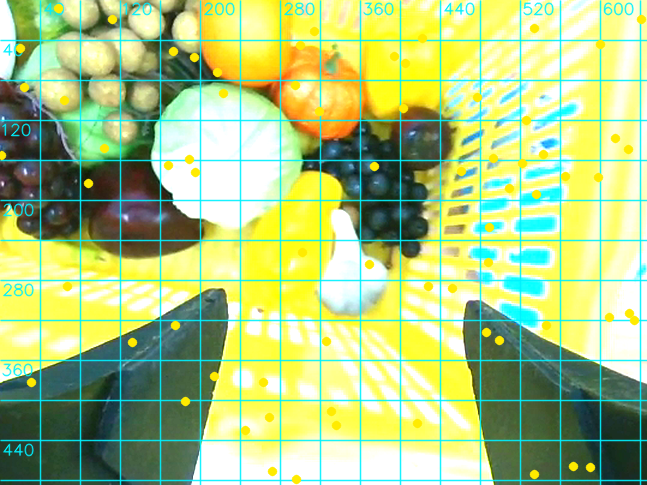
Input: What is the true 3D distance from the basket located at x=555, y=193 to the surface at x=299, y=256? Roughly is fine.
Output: 19 centimetres
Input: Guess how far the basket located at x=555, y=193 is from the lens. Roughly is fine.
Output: 23 centimetres
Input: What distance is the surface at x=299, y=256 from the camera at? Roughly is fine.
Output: 36 centimetres
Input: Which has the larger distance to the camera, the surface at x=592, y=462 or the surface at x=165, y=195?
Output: The surface at x=165, y=195
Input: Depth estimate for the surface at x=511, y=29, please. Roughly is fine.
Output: 32 centimetres
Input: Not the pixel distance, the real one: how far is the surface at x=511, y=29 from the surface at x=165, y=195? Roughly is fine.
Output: 27 centimetres
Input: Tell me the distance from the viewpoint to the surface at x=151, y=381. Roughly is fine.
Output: 9 centimetres
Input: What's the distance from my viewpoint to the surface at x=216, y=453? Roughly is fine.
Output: 18 centimetres
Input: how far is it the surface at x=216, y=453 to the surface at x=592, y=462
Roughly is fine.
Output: 14 centimetres
